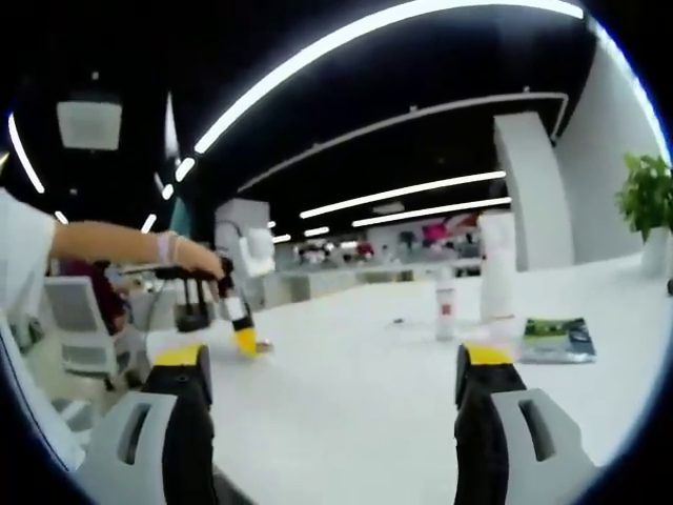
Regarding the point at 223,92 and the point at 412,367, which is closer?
the point at 412,367

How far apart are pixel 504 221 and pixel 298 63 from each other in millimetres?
1992

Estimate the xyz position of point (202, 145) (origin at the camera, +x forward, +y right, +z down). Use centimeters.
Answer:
(236.6, -177.0, -142.2)

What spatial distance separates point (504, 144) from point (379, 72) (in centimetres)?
177.4

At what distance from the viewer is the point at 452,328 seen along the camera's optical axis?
30.6cm

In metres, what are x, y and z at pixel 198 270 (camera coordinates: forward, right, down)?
(0.318, -0.224, 0.031)

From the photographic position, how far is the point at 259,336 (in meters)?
0.43

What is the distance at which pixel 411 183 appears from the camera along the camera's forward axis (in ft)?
14.53

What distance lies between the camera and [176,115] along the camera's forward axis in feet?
6.47

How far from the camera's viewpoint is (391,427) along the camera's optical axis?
138 millimetres

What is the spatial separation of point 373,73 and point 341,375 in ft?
8.98

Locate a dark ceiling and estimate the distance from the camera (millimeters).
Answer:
(348, 116), 2684 millimeters

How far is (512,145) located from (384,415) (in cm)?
309.0

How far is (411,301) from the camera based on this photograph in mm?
661

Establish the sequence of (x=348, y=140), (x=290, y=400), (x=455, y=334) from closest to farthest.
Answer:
(x=290, y=400) → (x=455, y=334) → (x=348, y=140)

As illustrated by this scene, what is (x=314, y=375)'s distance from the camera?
256 millimetres

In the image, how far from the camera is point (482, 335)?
290mm

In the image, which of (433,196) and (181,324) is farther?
(433,196)
